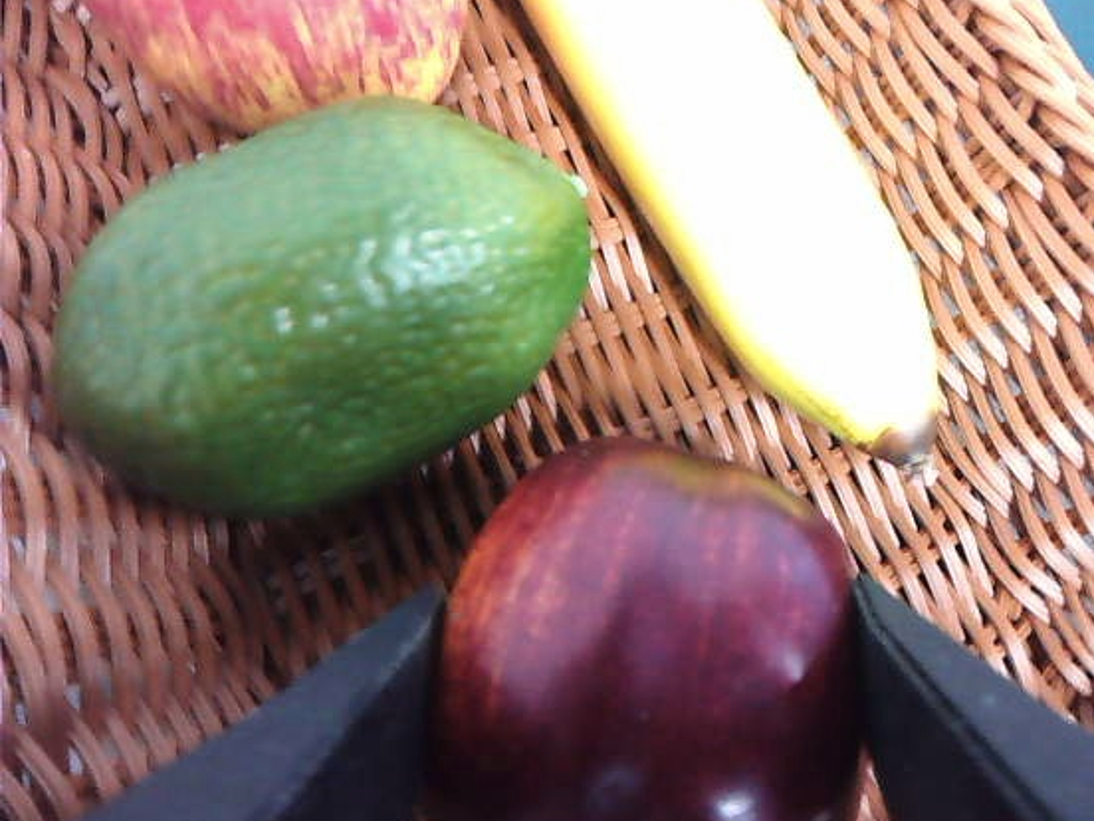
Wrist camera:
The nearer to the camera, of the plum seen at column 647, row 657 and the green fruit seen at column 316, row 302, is the plum.
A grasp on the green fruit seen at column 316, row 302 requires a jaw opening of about 0.055 metres.
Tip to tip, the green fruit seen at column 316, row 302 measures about 0.083 metres.
